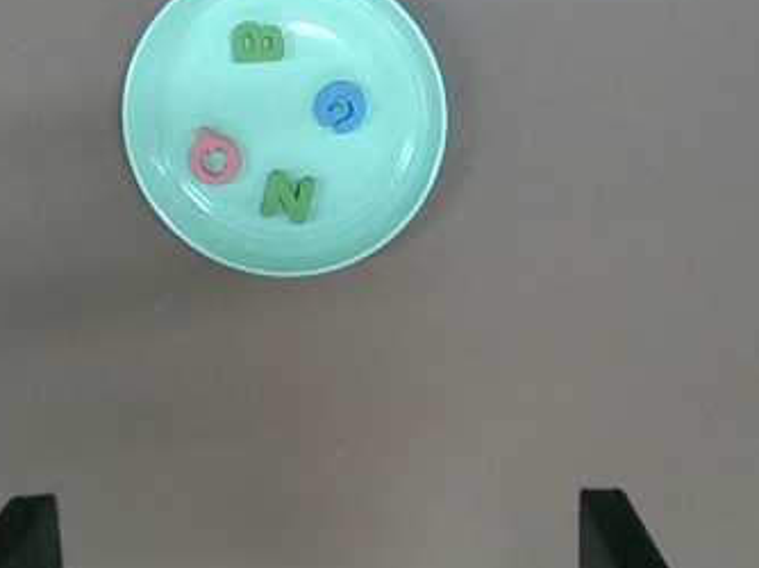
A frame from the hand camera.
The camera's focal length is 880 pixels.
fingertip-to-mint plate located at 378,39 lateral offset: Right by 0.015 metres
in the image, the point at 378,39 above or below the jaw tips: Above
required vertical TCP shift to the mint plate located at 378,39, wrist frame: Up by 0.106 metres
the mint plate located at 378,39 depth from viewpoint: 0.548 metres
